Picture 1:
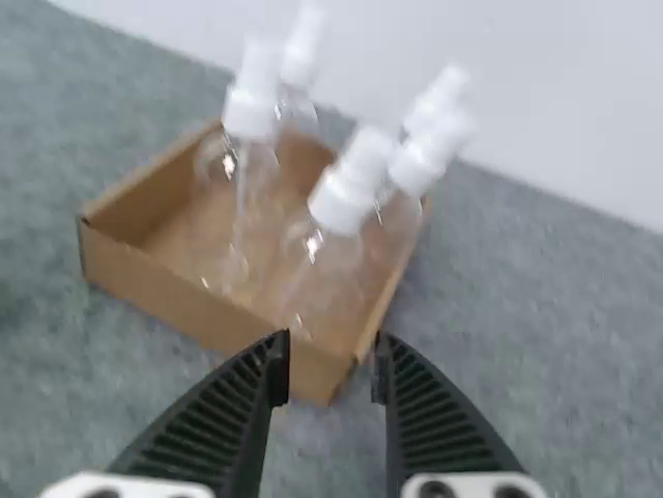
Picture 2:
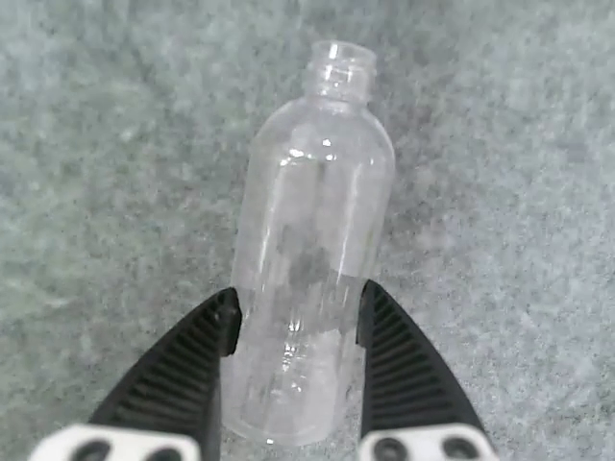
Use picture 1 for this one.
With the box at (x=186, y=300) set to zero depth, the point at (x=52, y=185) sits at 66 mm.
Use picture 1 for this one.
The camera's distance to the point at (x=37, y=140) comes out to 322 mm.
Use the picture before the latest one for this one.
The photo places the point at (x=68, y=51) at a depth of 409 mm.
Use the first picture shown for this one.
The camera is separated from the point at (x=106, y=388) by 222 mm.
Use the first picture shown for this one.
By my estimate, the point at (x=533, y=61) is 423 mm from the camera.
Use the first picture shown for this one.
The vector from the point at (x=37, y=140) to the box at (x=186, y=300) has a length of 189 mm.
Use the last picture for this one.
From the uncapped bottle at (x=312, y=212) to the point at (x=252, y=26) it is 67 mm.
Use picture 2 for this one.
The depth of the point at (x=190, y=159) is 144 mm.
